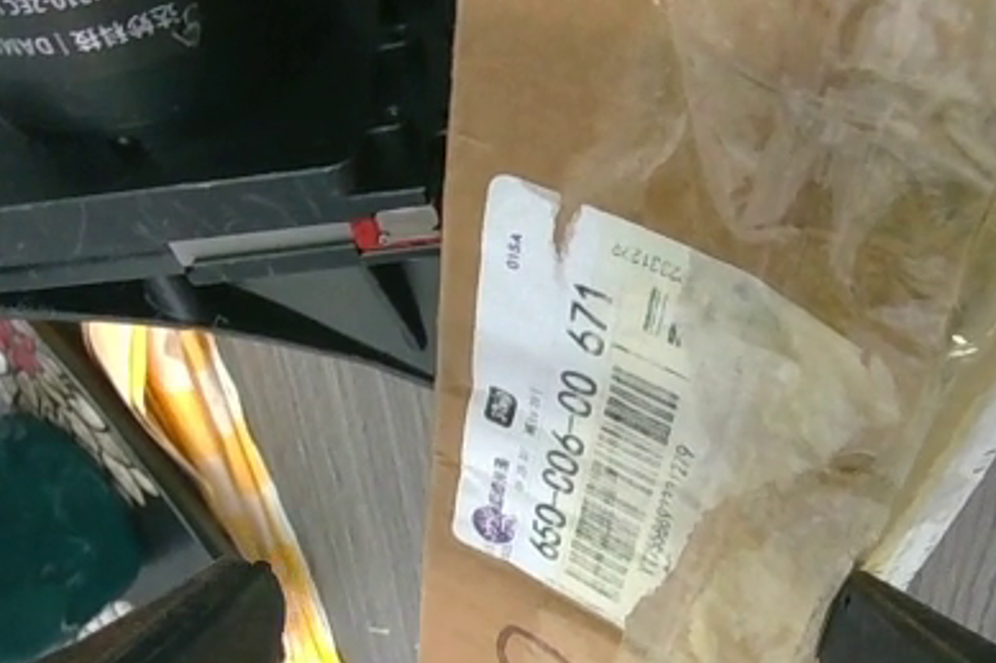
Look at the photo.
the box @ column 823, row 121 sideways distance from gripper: 0.03 meters to the right
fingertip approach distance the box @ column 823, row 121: 0.01 meters
